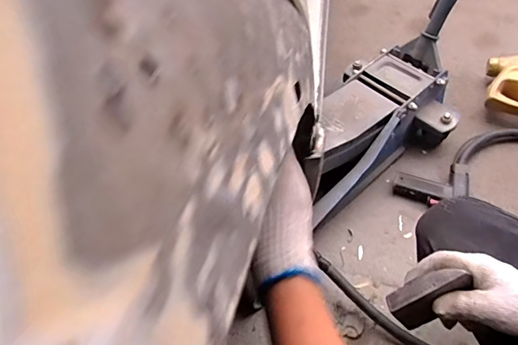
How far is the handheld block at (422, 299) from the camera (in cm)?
44.9
